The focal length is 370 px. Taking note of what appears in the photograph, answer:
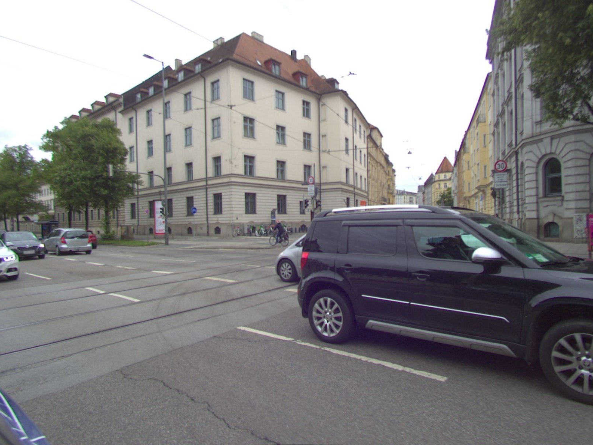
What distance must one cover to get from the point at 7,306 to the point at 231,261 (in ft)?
33.2

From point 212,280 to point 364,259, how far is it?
7.26 metres

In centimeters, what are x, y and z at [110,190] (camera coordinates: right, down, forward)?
(-1901, -323, 3799)

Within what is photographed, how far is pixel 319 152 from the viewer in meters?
50.3

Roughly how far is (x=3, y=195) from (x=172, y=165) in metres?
35.0

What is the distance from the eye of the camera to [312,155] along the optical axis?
4952 centimetres

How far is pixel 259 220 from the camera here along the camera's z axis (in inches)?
1658

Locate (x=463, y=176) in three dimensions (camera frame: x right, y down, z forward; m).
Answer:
(35.53, -9.53, 77.93)

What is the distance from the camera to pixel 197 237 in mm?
43044

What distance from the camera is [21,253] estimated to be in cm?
1906

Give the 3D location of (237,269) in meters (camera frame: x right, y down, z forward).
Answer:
(-2.13, 1.66, 13.50)

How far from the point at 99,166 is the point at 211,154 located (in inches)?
442

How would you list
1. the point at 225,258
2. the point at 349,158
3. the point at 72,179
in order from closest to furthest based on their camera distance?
the point at 225,258 → the point at 72,179 → the point at 349,158

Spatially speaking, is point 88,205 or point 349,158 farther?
point 349,158

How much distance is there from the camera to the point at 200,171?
43.0m

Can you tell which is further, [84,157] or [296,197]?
[296,197]

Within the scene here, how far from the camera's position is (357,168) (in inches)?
2306

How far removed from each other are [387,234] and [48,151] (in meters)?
53.4

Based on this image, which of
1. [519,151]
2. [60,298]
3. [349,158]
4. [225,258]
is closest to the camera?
[60,298]

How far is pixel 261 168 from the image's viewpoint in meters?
42.6

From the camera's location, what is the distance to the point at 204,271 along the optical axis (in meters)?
13.4

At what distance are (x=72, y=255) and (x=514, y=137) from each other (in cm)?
2898
